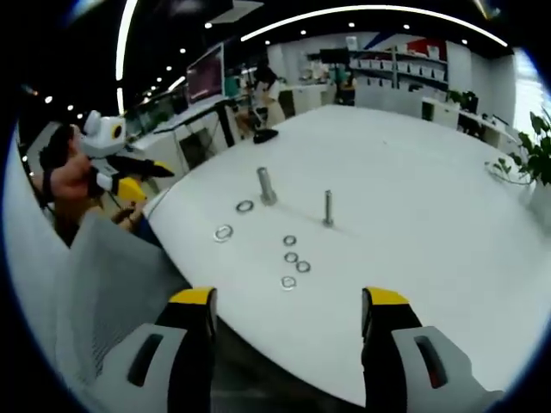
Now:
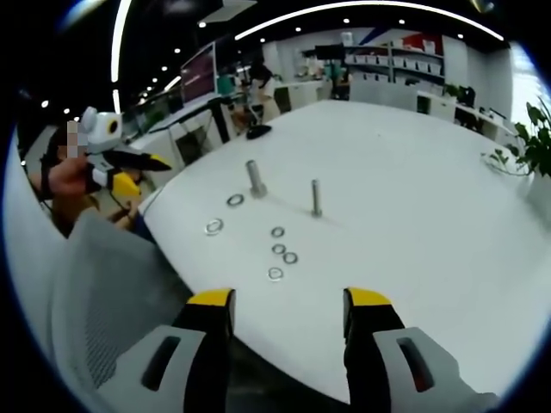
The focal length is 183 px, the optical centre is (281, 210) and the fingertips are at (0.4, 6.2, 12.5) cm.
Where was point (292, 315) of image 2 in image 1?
[305, 323]
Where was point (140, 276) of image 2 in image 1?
[147, 281]
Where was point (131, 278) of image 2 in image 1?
[138, 283]
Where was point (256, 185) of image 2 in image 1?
[267, 192]
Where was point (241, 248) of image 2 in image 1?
[252, 256]
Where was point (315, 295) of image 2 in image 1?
[328, 303]
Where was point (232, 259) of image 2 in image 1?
[243, 267]
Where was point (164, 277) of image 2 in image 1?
[170, 282]
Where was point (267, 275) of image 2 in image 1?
[280, 284]
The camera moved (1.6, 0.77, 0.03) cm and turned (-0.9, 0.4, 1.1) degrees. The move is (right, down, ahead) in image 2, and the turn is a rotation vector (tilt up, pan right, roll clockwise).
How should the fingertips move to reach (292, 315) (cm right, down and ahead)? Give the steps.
Same point in image 1: (305, 323)
Lens distortion: too large to triangulate
Estimated depth ~ 17.2 cm
Right of the camera ~ 1.2 cm
Down from the camera ~ 11.2 cm
Offset = (right, down, depth) - fingertips = (1.2, 11.2, 17.2) - (0.4, 6.2, 12.5) = (0.8, 5.0, 4.7) cm
Between the fingers? no
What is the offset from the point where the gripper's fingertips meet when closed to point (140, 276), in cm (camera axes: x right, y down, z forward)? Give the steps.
Same point in image 1: (147, 281)
Lens distortion: too large to triangulate
Estimated depth ~ 21.0 cm
Right of the camera ~ -22.1 cm
Down from the camera ~ 10.4 cm
Offset = (right, down, depth) - fingertips = (-22.1, 10.4, 21.0) - (0.4, 6.2, 12.5) = (-22.5, 4.2, 8.5) cm
Between the fingers? no
